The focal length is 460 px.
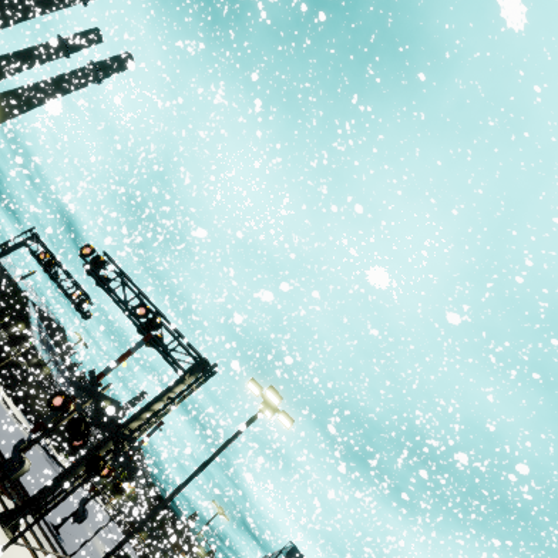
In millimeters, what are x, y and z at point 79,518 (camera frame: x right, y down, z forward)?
(-10561, 12394, 23262)

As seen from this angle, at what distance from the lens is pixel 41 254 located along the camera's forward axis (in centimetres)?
3015

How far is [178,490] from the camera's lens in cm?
1650

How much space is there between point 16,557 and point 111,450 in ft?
13.2

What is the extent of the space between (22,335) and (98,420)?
5132 centimetres

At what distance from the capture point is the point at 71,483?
1537 cm

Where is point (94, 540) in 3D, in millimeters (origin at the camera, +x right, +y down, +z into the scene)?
(-16802, 23264, 40275)

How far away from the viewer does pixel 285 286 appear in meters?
7.30

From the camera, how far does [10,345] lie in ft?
190

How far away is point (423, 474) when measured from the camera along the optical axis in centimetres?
1100

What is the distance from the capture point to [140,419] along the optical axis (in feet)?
56.4

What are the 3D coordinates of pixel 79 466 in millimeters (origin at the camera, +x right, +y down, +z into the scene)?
(-7235, 6618, 15878)

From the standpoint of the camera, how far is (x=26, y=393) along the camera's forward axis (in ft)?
183

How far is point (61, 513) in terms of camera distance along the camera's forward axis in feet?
105
